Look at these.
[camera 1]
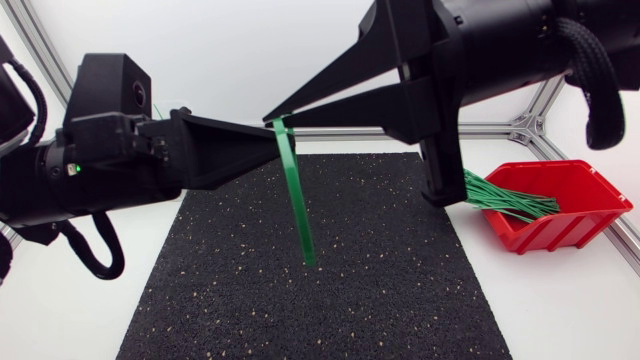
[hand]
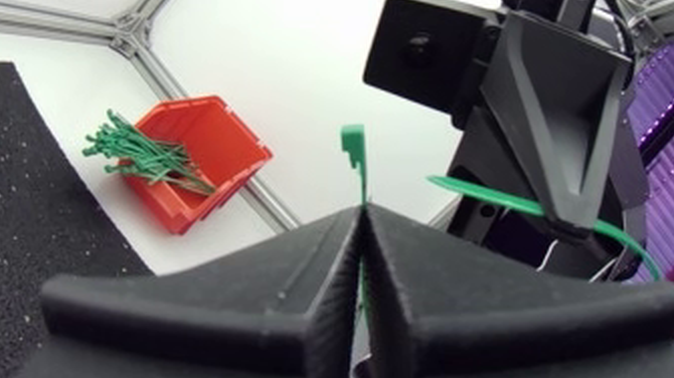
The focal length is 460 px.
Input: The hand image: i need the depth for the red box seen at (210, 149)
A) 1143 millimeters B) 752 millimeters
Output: B) 752 millimeters
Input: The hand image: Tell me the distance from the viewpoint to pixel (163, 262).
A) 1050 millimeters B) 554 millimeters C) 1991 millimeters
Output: B) 554 millimeters
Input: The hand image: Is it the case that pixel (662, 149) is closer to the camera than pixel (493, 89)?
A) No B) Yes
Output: A) No
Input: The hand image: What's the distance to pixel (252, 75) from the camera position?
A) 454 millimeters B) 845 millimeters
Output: B) 845 millimeters
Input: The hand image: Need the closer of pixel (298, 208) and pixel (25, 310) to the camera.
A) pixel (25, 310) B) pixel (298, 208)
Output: A) pixel (25, 310)
